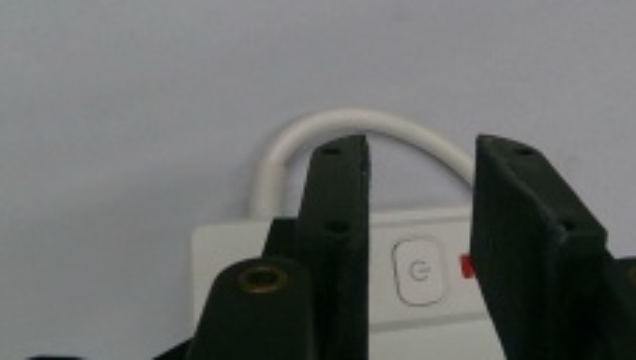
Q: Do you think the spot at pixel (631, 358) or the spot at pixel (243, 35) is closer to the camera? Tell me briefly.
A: The spot at pixel (631, 358).
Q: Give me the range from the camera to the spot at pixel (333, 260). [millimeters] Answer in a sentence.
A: I'd say 82 mm.
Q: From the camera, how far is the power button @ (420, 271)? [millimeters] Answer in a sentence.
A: The power button @ (420, 271) sits about 163 mm away.
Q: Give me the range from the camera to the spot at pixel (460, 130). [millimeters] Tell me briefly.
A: Close to 206 mm.
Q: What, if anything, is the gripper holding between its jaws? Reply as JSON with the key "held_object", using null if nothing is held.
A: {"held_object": null}
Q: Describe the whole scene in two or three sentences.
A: A white device that looks like a power strip lies on a plain light grey surface, with a thick white cable curving out from its top edge. Two black gripper jaws reach in from the bottom of the view, with a gap between them through which a rounded outline with a power symbol can be seen. A small red part is visible beside the right jaw.
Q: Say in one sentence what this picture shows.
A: A black gripper's two open jaws are positioned over a white device with a power symbol on it and a white cable attached.
